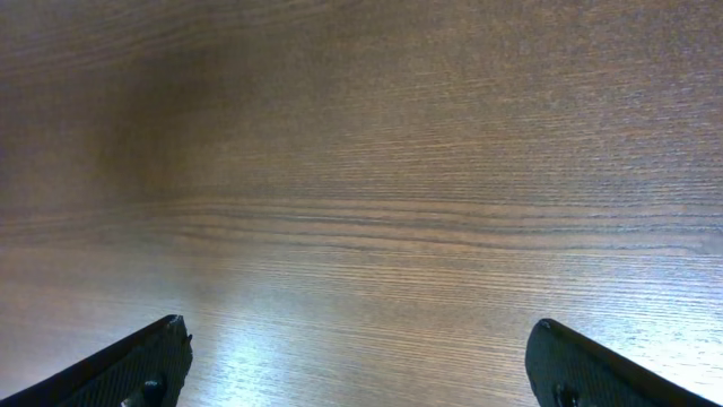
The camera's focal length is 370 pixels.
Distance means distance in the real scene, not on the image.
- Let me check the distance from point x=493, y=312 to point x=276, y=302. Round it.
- Around 17 cm, point to point.
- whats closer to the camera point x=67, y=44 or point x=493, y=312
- The closer one is point x=493, y=312.
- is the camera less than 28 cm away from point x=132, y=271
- No
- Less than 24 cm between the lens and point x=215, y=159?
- No
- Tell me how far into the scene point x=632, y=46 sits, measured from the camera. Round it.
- Approximately 20 cm.
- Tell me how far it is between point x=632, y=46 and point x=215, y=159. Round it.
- Roughly 30 cm in a straight line.
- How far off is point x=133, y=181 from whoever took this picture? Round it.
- About 35 cm.
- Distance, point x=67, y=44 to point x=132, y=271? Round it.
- It comes to 24 cm.
